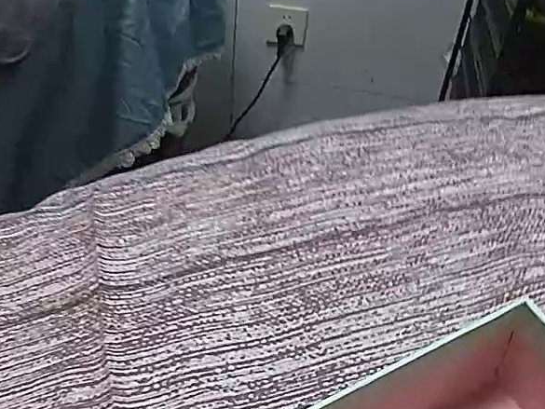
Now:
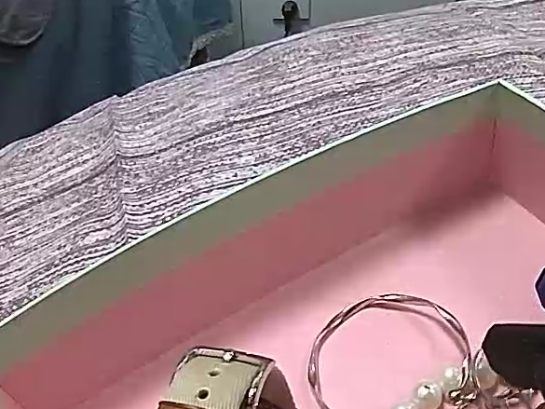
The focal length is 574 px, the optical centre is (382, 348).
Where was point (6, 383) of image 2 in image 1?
out of view
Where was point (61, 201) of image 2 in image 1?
[39, 331]
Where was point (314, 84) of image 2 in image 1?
[315, 215]
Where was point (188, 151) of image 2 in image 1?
[177, 293]
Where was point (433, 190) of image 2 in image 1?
[440, 402]
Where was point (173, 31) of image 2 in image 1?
[165, 58]
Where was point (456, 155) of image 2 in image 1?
[469, 371]
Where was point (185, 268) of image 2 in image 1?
out of view
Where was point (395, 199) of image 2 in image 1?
out of view
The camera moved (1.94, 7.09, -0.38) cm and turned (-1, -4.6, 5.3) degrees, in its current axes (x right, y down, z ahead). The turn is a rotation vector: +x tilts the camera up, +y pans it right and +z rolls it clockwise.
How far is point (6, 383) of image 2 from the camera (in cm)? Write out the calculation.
In image 1: out of view, so can't triangulate
Depth ≈ 14.3 cm
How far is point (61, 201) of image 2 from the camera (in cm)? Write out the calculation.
In image 1: (39, 331)
Lens distortion: too large to triangulate
Depth ≈ 23.5 cm
